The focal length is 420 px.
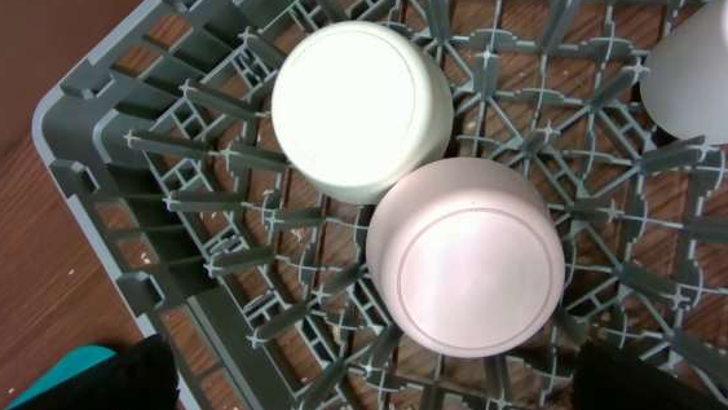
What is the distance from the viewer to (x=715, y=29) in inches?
7.45

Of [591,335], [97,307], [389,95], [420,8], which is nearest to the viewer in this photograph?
[389,95]

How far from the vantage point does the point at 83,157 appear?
311 mm

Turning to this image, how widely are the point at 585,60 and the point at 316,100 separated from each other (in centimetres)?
19.7

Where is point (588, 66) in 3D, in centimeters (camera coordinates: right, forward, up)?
(16.1, 29.4, 9.9)

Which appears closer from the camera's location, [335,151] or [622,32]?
[335,151]

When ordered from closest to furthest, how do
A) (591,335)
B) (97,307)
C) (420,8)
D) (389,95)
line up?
1. (389,95)
2. (591,335)
3. (420,8)
4. (97,307)

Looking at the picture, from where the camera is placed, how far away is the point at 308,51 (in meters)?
0.246

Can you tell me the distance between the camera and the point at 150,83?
0.327 metres

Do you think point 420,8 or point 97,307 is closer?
point 420,8

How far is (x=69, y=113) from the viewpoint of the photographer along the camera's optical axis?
302 millimetres

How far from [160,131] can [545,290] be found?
1.081ft

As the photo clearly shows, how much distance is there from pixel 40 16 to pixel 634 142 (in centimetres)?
46.9

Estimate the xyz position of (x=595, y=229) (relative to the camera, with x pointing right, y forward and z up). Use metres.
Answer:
(0.162, 0.289, -0.017)

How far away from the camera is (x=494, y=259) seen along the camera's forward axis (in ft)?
0.703

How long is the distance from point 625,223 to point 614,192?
2.2 centimetres

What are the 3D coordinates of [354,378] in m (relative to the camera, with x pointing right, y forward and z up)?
(-0.007, 0.330, -0.137)

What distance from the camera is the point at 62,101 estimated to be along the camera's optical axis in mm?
292

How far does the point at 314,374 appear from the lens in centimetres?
34.7

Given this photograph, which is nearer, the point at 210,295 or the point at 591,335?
the point at 591,335

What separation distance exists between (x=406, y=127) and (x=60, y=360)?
41.6 centimetres

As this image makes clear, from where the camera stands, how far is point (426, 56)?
9.74 inches

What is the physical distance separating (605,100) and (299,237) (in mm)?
248
